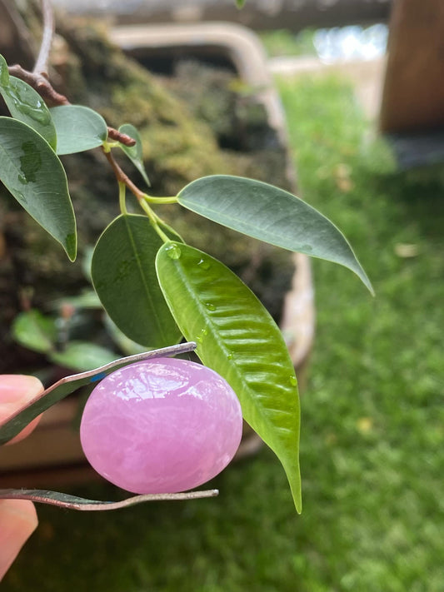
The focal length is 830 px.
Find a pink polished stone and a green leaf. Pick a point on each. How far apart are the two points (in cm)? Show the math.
Pink polished stone: at (162, 426), depth: about 9.9 cm
Green leaf: at (236, 347), depth: about 10.7 cm
Gap across the image: about 1.3 cm
Depth gap = 10.7 - 9.9 = 0.8 cm
Total distance = sqrt(gap across the image^2 + depth gap^2) = sqrt(1.3^2 + 0.8^2) = 1.5 cm
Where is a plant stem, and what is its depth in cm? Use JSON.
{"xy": [123, 176], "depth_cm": 11.6}
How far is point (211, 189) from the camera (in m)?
0.116
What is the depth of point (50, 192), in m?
0.106
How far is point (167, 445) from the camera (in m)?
0.099
